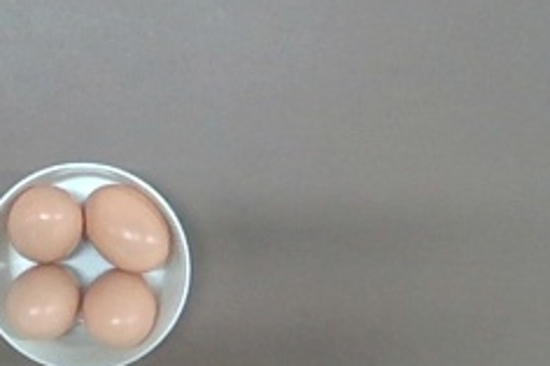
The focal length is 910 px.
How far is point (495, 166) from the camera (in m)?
0.541
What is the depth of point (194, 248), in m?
0.549
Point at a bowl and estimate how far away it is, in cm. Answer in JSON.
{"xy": [75, 353], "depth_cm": 51.5}
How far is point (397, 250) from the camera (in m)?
0.549
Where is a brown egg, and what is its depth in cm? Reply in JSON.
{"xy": [127, 227], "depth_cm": 50.0}
